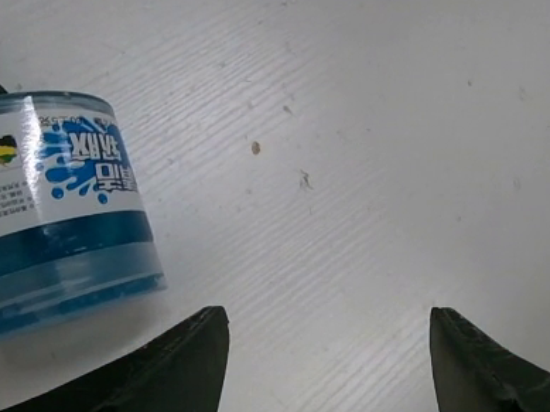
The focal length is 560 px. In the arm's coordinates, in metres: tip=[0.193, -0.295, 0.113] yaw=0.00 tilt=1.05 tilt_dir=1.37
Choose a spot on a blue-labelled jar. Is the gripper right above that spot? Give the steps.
Blue-labelled jar: at (38, 210)
Where the gripper would land: (255, 323)
Error right in the picture ≈ -0.077 m
Error up in the picture ≈ 0.032 m
Picture right, in the arm's axes = (cos(yaw), sin(yaw)) = (cos(0.00), sin(0.00)) = (1.000, 0.000)
Picture up, in the arm's axes = (-sin(yaw), cos(yaw)) = (0.000, 1.000)
Move = error right * picture right + error up * picture up = -0.077 * (1.000, 0.000) + 0.032 * (0.000, 1.000) = (-0.077, 0.032) m
Target = tip + move = (0.193, -0.295) + (-0.077, 0.032) = (0.116, -0.263) m
Distance to move = sqrt((-0.077)^2 + 0.032^2) = 0.083 m
Lined up (within 0.02 m)? 0.083 >= 0.02, so no
